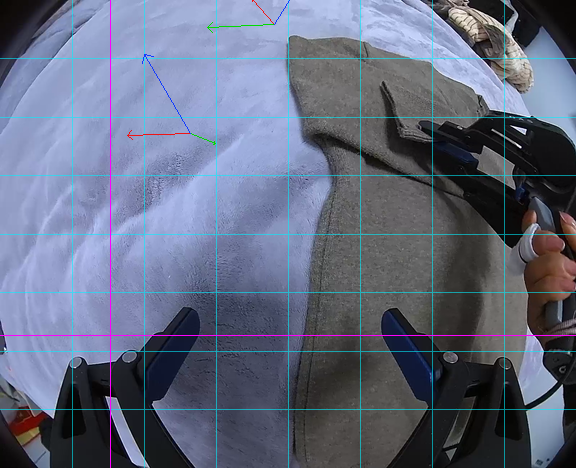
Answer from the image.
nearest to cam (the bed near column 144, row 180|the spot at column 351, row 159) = bed near column 144, row 180
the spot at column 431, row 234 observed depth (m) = 0.184
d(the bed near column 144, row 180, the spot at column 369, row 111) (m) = 0.210
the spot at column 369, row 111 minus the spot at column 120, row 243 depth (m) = 0.043
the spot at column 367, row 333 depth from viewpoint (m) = 0.161
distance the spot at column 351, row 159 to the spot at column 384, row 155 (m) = 0.032
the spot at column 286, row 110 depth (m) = 0.172
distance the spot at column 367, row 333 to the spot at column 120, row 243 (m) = 0.206
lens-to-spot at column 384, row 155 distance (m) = 0.174
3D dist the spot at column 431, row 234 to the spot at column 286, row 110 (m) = 0.179
